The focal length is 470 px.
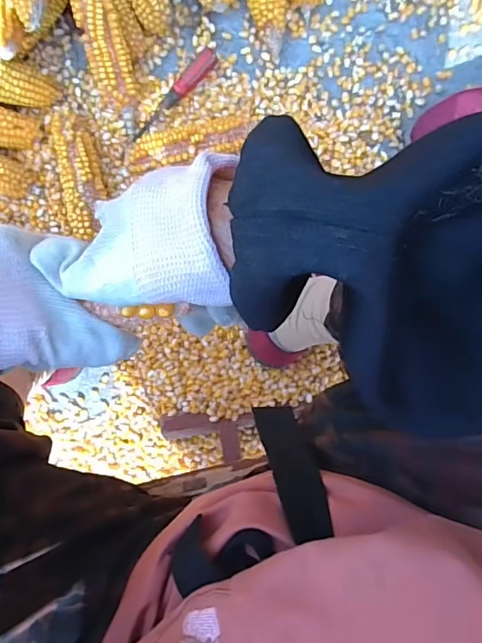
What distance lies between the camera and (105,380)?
62.6 cm

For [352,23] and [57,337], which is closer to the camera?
[57,337]

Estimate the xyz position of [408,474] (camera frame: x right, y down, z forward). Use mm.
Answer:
(103, 95, 293)

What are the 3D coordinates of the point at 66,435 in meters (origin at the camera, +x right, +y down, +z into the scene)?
(-0.241, 0.158, 0.629)

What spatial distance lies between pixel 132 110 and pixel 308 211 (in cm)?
49.2

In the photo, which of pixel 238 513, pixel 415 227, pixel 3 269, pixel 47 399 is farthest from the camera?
pixel 47 399

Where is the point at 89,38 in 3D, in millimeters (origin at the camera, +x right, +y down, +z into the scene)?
(-166, -309, 510)

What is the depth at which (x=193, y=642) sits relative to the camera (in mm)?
204

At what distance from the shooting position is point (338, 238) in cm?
14.3

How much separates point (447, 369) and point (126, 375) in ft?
1.63

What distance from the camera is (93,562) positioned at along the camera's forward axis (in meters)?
0.30

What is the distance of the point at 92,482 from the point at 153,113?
0.44 m

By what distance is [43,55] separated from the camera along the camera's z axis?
57.3 cm

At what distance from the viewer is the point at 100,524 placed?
1.053ft

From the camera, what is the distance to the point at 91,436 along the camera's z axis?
24.88 inches

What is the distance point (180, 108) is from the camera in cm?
57.5

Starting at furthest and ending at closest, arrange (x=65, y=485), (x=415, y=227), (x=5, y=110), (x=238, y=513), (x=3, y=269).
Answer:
1. (x=5, y=110)
2. (x=65, y=485)
3. (x=238, y=513)
4. (x=3, y=269)
5. (x=415, y=227)

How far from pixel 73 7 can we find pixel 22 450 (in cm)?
46.8

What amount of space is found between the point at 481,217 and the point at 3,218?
0.57 metres

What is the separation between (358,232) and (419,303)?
6.1cm

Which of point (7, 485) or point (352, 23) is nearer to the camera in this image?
point (7, 485)

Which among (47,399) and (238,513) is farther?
(47,399)

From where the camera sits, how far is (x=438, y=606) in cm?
17.1
